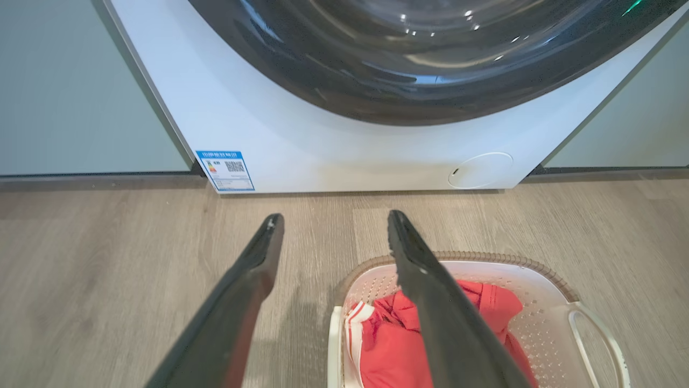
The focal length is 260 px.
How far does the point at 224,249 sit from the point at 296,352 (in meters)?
0.21

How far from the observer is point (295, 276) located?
445 millimetres

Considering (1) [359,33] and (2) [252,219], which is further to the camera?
(2) [252,219]

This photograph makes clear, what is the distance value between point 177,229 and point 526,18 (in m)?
0.59

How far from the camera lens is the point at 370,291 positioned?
35.2 centimetres

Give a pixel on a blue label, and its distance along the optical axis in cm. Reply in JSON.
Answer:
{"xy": [225, 170], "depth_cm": 43.5}

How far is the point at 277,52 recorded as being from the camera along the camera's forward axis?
0.25 meters

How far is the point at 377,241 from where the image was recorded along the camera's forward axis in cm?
49.2

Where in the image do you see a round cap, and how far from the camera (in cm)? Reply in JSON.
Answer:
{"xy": [480, 170], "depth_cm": 48.1}

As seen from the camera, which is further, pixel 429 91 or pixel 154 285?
pixel 154 285

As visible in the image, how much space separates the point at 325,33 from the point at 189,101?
0.19m

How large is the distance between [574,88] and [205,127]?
1.615 feet

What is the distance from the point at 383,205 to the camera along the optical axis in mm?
537

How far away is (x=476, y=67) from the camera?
27.2 centimetres

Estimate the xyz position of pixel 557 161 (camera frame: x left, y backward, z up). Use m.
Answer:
(-0.416, -0.499, 0.048)

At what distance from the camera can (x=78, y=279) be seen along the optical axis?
42.4 centimetres

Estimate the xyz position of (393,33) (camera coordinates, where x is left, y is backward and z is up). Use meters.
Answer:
(-0.050, -0.260, 0.153)

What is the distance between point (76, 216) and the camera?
1.599 ft

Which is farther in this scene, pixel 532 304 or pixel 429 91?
pixel 532 304
